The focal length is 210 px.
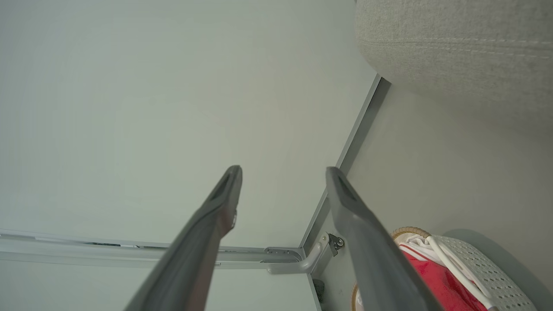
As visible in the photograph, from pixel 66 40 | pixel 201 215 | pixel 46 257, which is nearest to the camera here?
pixel 201 215

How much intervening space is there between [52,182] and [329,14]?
0.94m

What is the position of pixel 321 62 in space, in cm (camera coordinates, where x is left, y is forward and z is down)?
(-12.8, 59.7, -26.2)

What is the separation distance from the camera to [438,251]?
1.013 ft

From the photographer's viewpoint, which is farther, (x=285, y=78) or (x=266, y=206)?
(x=266, y=206)

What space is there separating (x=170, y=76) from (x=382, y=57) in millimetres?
503

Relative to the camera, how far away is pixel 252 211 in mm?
822

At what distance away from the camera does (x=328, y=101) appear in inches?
25.80

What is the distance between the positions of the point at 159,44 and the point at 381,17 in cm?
50.0

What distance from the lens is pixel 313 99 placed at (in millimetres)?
646

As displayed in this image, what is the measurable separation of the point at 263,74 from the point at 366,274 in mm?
589

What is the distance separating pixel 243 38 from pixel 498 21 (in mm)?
514

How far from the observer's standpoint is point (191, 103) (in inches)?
23.35

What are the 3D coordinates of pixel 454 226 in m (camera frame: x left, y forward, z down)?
(-0.376, 0.438, 0.150)

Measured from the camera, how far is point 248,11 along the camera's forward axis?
515mm

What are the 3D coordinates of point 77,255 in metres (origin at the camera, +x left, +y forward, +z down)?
(0.671, 0.689, 0.338)

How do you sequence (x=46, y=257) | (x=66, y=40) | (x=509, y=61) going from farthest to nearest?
(x=46, y=257)
(x=66, y=40)
(x=509, y=61)

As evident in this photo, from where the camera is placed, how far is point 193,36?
519 mm

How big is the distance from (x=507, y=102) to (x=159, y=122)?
0.68 meters

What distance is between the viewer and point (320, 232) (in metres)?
0.95

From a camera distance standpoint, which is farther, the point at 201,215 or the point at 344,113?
the point at 344,113

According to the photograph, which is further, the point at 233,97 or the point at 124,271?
the point at 124,271

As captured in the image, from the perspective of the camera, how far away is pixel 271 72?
1.939 feet
